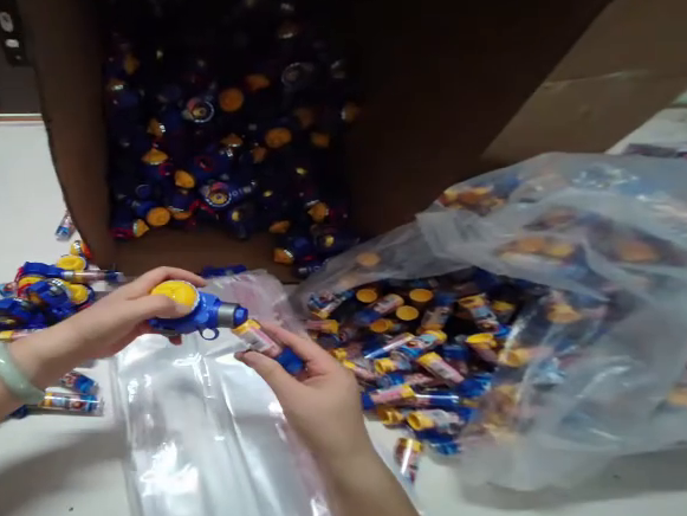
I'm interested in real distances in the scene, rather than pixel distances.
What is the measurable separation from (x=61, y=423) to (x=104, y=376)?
0.267ft

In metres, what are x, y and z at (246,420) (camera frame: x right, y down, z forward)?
(-0.096, 0.240, 0.400)

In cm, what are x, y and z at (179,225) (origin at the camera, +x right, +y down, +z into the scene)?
(-25.5, -7.9, 59.3)

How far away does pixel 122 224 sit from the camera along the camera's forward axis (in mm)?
527

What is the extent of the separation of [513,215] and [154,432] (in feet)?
1.44

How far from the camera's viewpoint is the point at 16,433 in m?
0.28

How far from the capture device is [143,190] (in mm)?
512

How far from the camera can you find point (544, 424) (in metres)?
0.44

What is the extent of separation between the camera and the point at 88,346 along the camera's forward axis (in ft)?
0.73

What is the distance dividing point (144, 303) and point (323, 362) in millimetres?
148

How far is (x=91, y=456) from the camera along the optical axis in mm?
301

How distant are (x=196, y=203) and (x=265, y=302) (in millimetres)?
226

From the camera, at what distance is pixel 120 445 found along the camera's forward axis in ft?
1.05

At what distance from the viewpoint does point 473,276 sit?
1.819 feet

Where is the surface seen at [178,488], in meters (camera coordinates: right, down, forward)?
(-0.141, 0.296, 0.312)

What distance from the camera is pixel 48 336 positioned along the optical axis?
0.21 m
